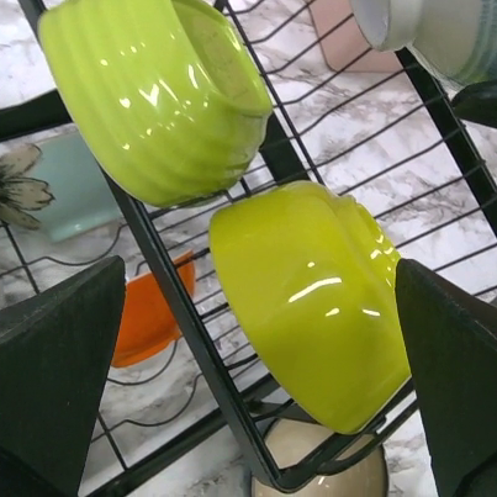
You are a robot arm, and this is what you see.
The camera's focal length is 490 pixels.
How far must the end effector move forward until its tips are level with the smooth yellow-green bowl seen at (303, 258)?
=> 0.018 meters or so.
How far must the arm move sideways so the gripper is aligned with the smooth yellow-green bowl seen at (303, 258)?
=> From here, 0.015 meters right.
